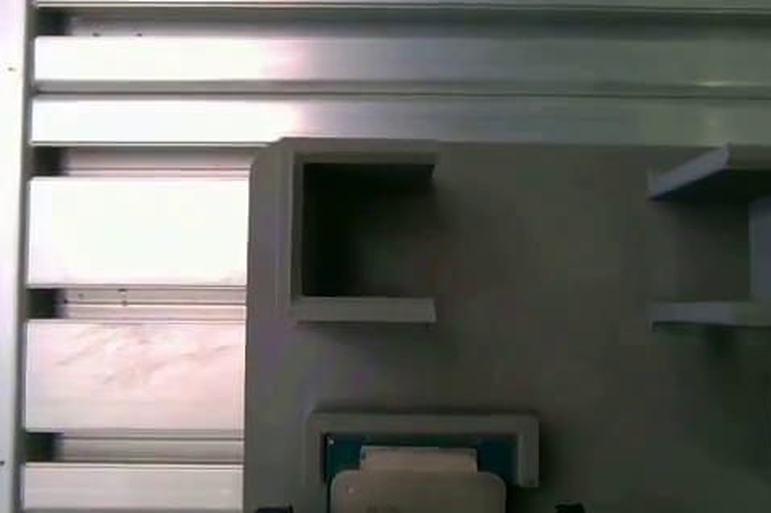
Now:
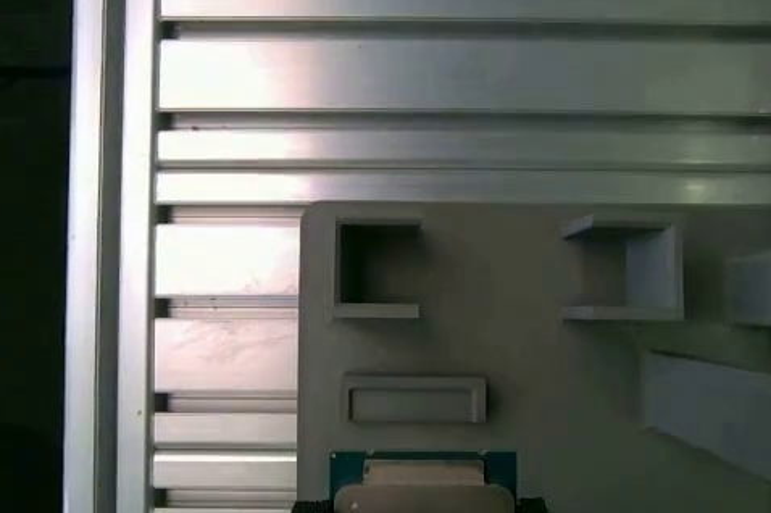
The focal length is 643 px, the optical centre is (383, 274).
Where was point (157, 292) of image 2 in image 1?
[30, 279]
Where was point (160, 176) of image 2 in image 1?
[38, 105]
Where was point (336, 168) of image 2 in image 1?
[308, 93]
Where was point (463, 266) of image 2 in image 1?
[500, 243]
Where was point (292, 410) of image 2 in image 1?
[236, 460]
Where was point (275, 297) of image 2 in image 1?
[212, 288]
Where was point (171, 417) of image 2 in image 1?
[51, 469]
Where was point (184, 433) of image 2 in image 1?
[70, 493]
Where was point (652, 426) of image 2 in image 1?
out of view
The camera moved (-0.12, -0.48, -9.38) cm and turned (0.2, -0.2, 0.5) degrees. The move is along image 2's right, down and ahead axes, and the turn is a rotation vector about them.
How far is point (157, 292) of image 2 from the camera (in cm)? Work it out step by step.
Match in image 1: (30, 279)
Lens distortion: small
Corrected for the turn = (30, 279) rotated by (-0.2, 0.2, -0.5) degrees = (33, 284)
Shift in x = 33 − 157 = -124 px
Pixels from centre = 33 − 383 = -350 px
Depth = (focal length × move right − pixels from centre × move ahead) ÷ shift = (643 × (-0.12) − (-350) × (-9.38)) ÷ (-124) = (-77.16 − 3283) ÷ (-124) = -3360.16 ÷ (-124) = 27.1 cm
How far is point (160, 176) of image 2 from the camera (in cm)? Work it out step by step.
Match in image 1: (38, 105)
Lens distortion: small
Corrected for the turn = (38, 105) rotated by (-0.2, 0.2, -0.5) degrees = (40, 111)
Shift in x = 40 − 160 = -120 px
Pixels from centre = 40 − 383 = -343 px
Depth = (focal length × move right − pixels from centre × move ahead) ÷ shift = (643 × (-0.12) − (-343) × (-9.38)) ÷ (-120) = (-77.16 − 3217.34) ÷ (-120) = -3294.5 ÷ (-120) = 27.5 cm
